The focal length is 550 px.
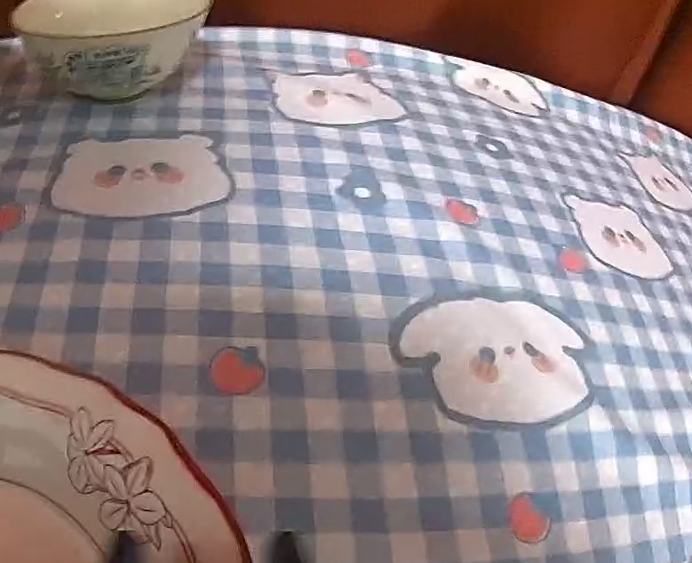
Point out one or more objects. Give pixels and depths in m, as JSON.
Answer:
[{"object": "checked tablecloth", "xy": [385, 300], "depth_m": 0.269}]

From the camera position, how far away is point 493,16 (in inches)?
18.41

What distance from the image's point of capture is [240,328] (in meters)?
0.236

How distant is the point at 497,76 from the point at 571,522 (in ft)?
1.329

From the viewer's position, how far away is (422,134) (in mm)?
386

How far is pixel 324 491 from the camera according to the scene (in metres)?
0.197

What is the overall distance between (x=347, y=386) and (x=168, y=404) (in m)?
0.076

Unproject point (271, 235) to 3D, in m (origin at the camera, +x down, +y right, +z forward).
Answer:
(-0.024, -0.037, 0.279)

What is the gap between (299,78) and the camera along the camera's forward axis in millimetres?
400

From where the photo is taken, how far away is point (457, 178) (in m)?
0.360

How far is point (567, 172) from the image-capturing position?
1.372 ft

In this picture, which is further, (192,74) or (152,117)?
(192,74)

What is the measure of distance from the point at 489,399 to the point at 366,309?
0.072 metres

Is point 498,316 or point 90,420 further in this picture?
point 498,316

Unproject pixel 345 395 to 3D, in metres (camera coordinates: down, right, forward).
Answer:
(0.047, 0.000, 0.228)

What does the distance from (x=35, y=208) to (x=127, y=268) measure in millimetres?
72

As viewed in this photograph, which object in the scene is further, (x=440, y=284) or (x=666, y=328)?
(x=666, y=328)

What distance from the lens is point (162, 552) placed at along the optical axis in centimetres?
10.3
